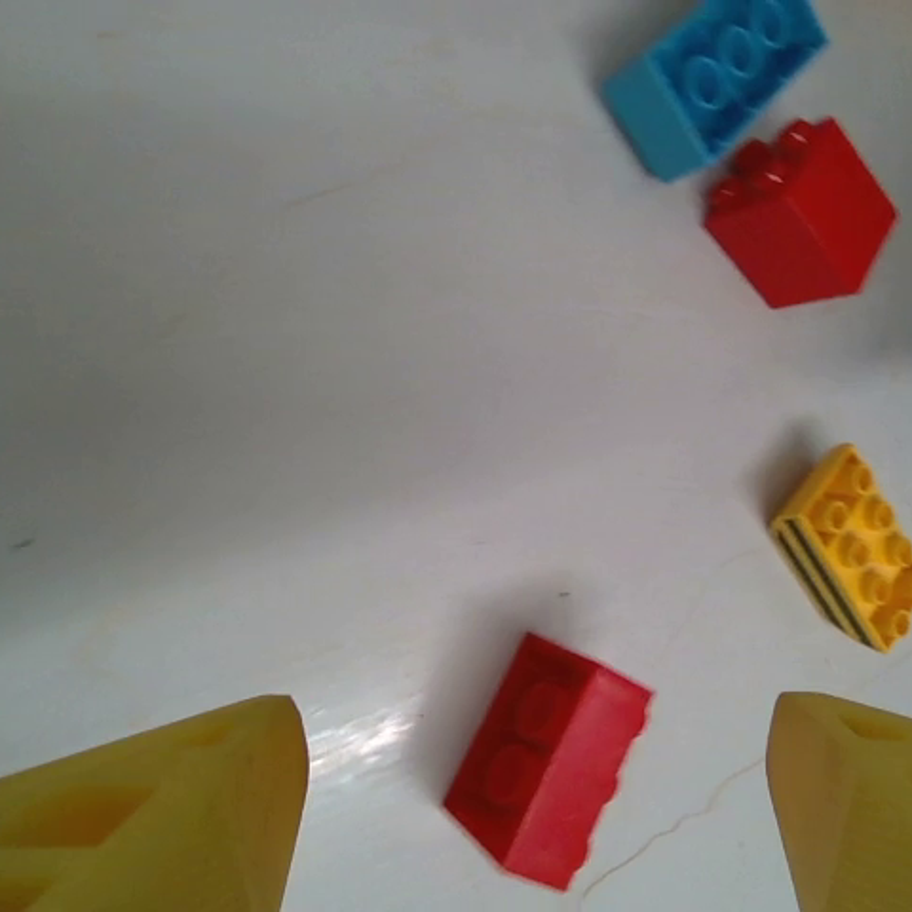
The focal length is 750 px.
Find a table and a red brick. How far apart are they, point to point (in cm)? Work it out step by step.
Table: at (200, 285), depth ≈ 15.2 cm
Red brick: at (550, 783), depth ≈ 16.0 cm
Difference across the image ≈ 12.7 cm
Depth difference = 16.0 - 15.2 = 0.8 cm
Total distance = √(difference across the image² + depth difference²) = √(12.7² + 0.8²) = 12.7 cm
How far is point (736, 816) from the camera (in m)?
0.23
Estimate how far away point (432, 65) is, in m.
0.18
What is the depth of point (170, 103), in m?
0.15
